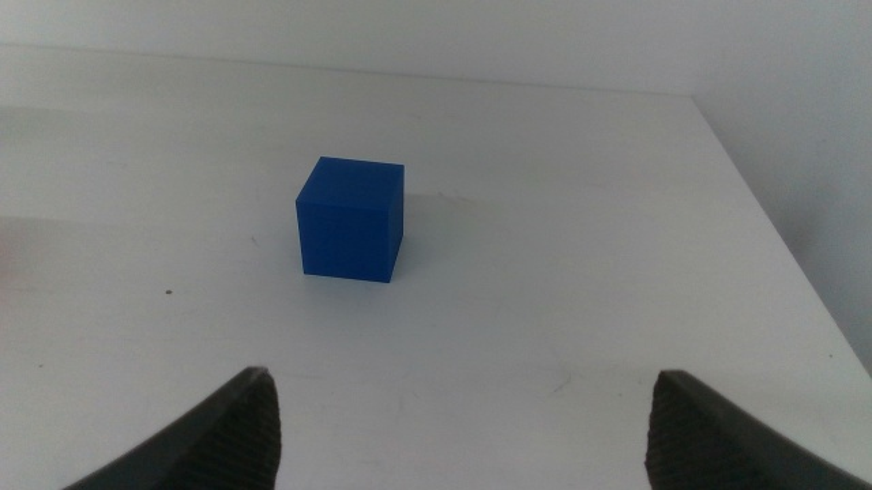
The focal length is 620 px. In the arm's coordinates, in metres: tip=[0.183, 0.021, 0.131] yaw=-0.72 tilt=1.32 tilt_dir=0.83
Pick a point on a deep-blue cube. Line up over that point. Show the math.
Deep-blue cube: at (349, 199)
Where the gripper would land: below the picture
Error right in the picture ~ -0.050 m
Error up in the picture ~ 0.217 m
Picture right, in the arm's axes = (cos(yaw), sin(yaw)) = (cos(-0.72), sin(-0.72)) = (0.752, -0.659)
Picture up, in the arm's axes = (-sin(yaw), cos(yaw)) = (0.659, 0.752)
Move = error right * picture right + error up * picture up = -0.050 * (0.752, -0.659) + 0.217 * (0.659, 0.752) = (0.105, 0.196) m
Target = tip + move = (0.183, 0.021) + (0.105, 0.196) = (0.288, 0.217) m
Distance to move = sqrt(0.105**2 + 0.196**2) = 0.222 m
Lined up already (within 0.02 m)? 0.222 >= 0.02, so no
